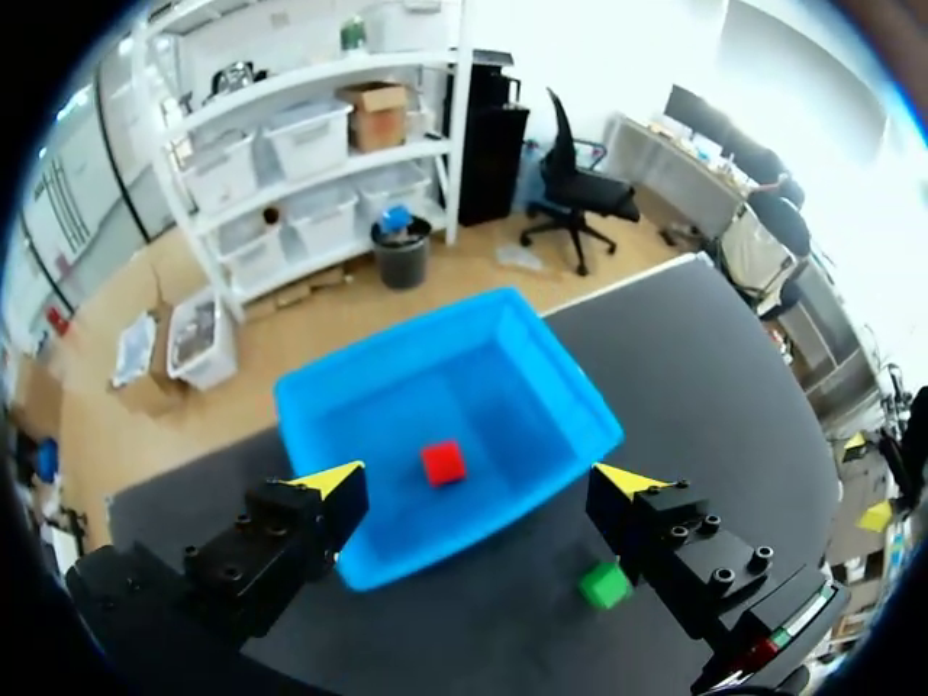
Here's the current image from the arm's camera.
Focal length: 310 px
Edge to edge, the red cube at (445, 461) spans 3 centimeters.
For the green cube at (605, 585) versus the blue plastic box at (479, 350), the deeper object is the blue plastic box.
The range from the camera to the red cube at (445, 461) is 23 centimeters.
